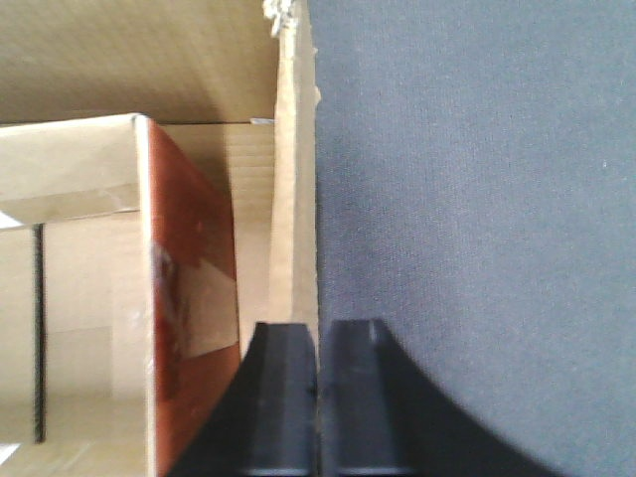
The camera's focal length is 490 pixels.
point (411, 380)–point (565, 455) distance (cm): 28.8
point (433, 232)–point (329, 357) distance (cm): 26.1
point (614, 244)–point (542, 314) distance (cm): 6.8
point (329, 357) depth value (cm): 9.5
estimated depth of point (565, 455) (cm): 30.8
